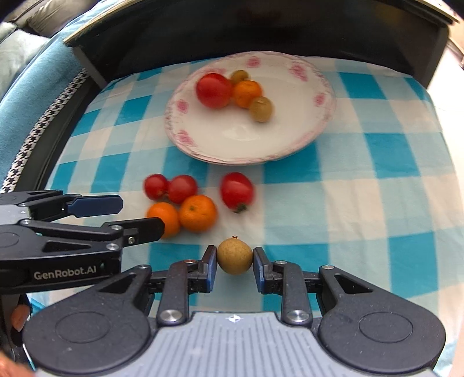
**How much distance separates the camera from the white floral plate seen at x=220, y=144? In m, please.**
Maybe 0.213 metres.

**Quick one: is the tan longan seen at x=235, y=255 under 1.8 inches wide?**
Yes

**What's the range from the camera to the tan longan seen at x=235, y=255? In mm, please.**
The depth is 129 millimetres.

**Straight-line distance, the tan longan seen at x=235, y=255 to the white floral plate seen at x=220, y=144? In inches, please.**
Somewhere around 4.9 inches.

